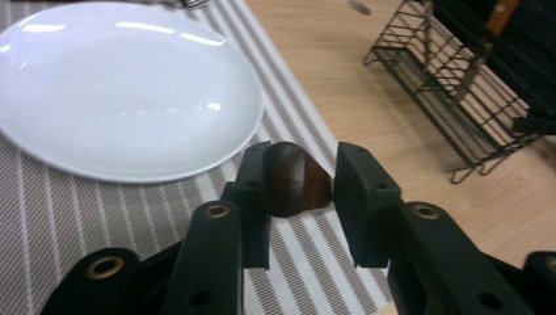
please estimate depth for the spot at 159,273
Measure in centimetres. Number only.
6.5
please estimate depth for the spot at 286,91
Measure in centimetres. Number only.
31.5
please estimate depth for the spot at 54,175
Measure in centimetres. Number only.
18.4
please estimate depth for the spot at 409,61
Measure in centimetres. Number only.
46.6
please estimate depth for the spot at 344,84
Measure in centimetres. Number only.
36.3
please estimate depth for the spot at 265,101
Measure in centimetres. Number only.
29.4
